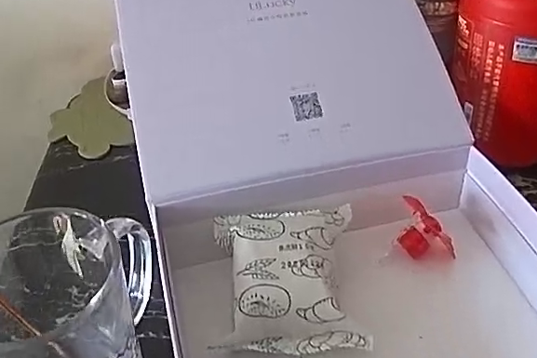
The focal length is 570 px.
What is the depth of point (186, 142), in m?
0.352
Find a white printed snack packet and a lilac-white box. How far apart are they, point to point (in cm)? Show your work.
White printed snack packet: pixel (287, 310), depth ≈ 30.2 cm
Lilac-white box: pixel (281, 59), depth ≈ 37.5 cm
Offset in the image plane ≈ 16.1 cm
Depth offset = 37.5 − 30.2 = 7.3 cm
Straight-line distance = √(offset in the image plane² + depth offset²) = √(16.1² + 7.3²) = 17.7 cm
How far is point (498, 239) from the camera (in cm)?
35.9
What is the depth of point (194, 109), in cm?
35.9
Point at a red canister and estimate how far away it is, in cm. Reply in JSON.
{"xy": [519, 16], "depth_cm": 35.7}
